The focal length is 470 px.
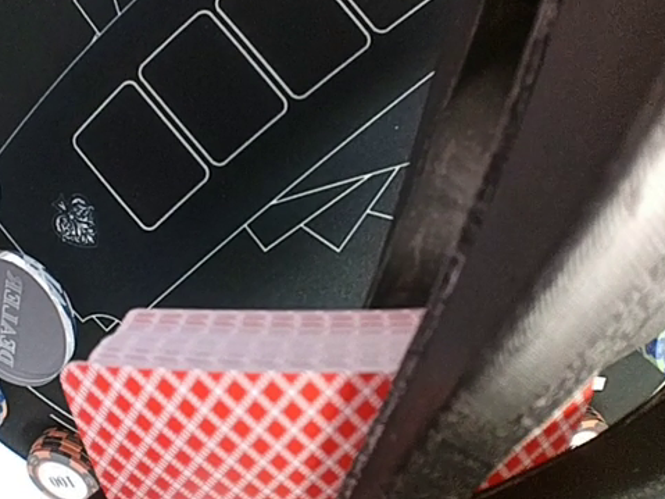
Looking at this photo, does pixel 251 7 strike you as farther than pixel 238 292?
No

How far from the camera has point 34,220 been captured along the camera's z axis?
0.16 metres

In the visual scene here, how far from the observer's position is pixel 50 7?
5.23 inches

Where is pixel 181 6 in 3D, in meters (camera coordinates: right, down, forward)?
(-0.051, -0.082, 0.138)

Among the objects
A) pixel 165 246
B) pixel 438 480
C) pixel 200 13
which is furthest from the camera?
pixel 165 246

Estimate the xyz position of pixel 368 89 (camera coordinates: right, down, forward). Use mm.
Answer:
(12, -53, 150)

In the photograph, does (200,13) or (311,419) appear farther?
(200,13)

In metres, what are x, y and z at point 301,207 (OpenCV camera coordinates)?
(-0.011, -0.014, 0.161)

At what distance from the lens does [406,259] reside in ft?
0.21

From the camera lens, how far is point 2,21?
0.433 ft

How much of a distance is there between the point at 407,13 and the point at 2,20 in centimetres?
15.1

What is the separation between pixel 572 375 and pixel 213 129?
0.14m

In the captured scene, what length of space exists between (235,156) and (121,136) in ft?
0.14

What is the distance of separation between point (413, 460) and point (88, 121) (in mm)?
157

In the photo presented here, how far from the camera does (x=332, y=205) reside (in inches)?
6.36

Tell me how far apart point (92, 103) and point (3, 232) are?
0.07 meters

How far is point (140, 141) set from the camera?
0.15m

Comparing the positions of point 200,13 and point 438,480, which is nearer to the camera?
point 438,480

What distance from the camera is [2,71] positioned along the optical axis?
0.14m

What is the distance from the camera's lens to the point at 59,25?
0.14m

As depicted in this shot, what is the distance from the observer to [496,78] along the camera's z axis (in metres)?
0.06

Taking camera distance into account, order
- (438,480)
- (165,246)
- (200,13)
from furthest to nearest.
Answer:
(165,246)
(200,13)
(438,480)

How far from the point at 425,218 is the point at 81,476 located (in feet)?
0.66
